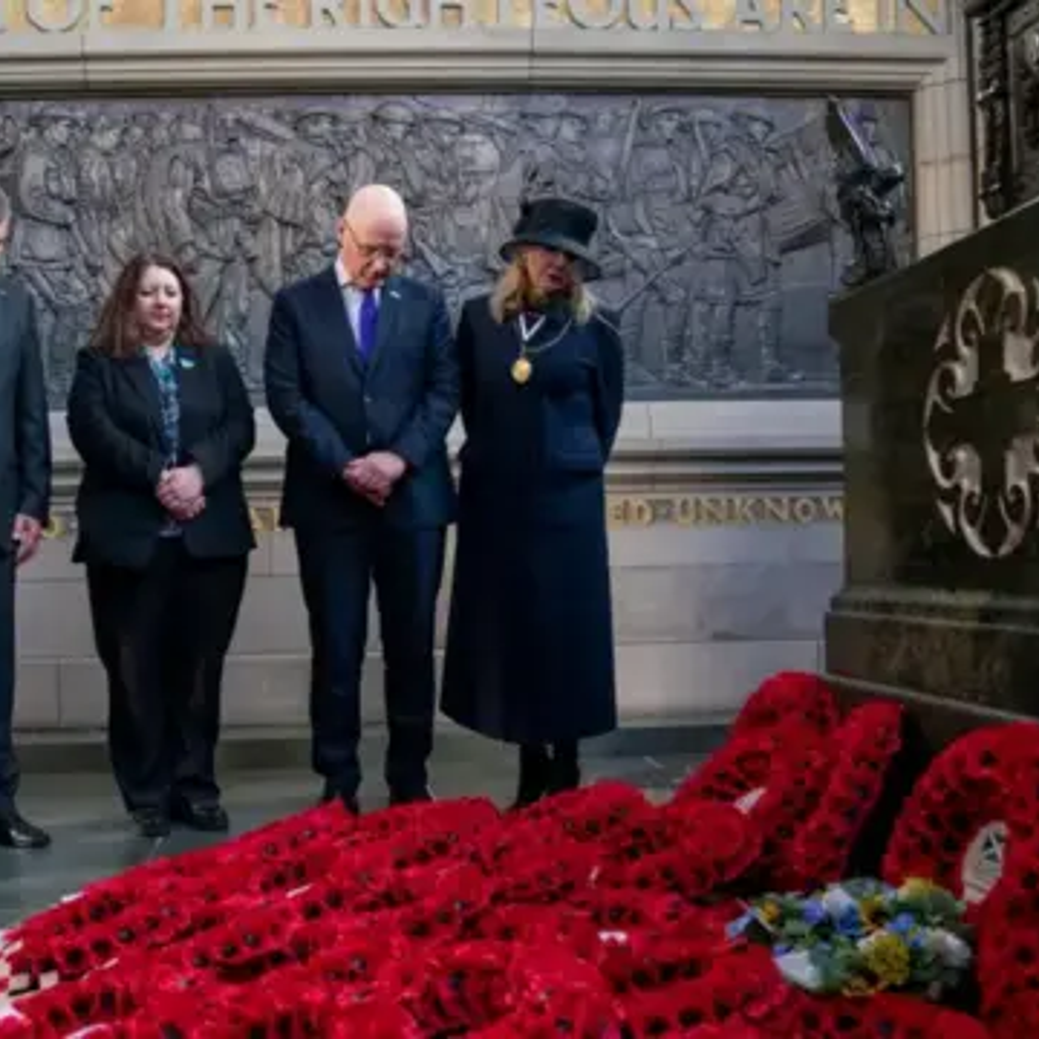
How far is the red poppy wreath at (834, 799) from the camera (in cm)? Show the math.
Edges: (875, 700), (790, 889)
Real span ~ 37.2 cm
Span in the image = sqrt((875 - 790)**2 + (889 - 700)**2) = 207 px
Focal length ~ 1540 px
Depth = focal length * real span / span in the image = 1540 * 37.2 / 207 = 276.8 cm
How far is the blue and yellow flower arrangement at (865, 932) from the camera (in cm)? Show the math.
Edges: (727, 928), (972, 943)
Real span ~ 35.8 cm
Span in the image = sqrt((972 - 727)**2 + (943 - 928)**2) = 245 px
Depth = focal length * real span / span in the image = 1540 * 35.8 / 245 = 225.0 cm
